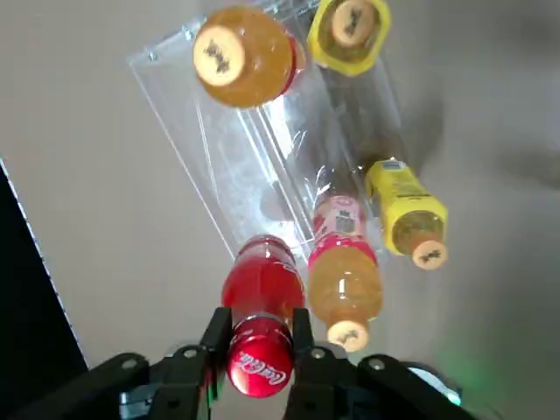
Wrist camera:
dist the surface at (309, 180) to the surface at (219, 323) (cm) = 39.3
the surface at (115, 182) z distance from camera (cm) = 55.3
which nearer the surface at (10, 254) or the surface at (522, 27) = surface at (522, 27)
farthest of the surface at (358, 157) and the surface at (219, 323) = surface at (358, 157)
